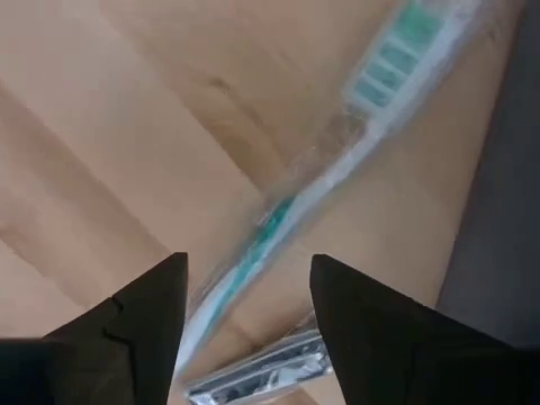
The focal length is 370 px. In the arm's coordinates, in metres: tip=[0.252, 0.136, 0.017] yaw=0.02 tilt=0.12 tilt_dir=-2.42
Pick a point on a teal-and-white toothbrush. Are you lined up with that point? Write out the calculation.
Teal-and-white toothbrush: pixel (316, 183)
Where the gripper would land: (257, 219)
Gap right in the image ≈ 0.020 m
Gap up in the image ≈ 0.015 m
Image right, in the arm's axes = (cos(yaw), sin(yaw)) = (cos(0.02), sin(0.02)) = (1.000, 0.020)
Image up, in the arm's axes = (-sin(yaw), cos(yaw)) = (-0.020, 1.000)
Move = gap right · image right + gap up · image up = 0.020 · (1.000, 0.020) + 0.015 · (-0.020, 1.000) = (0.020, 0.015) m
Goal = tip + move = (0.252, 0.136) + (0.020, 0.015) = (0.272, 0.151) m
Length of the move = √(0.020² + 0.015²) = 0.025 m
Lined up (within 0.02 m)? 0.025 ≥ 0.02, so no
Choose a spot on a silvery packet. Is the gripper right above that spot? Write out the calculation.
Silvery packet: pixel (259, 369)
Where the gripper would land: (257, 219)
Gap right in the image ≈ 0.005 m
Gap up in the image ≈ -0.073 m
Image right, in the arm's axes = (cos(yaw), sin(yaw)) = (cos(0.02), sin(0.02)) = (1.000, 0.020)
Image up, in the arm's axes = (-sin(yaw), cos(yaw)) = (-0.020, 1.000)
Move = gap right · image right + gap up · image up = 0.005 · (1.000, 0.020) + (-0.073) · (-0.020, 1.000) = (0.006, -0.073) m
Goal = tip + move = (0.252, 0.136) + (0.006, -0.073) = (0.258, 0.063) m
Length of the move = √(0.006² + (-0.073)²) = 0.073 m
Lined up (within 0.02 m)? 0.073 ≥ 0.02, so no
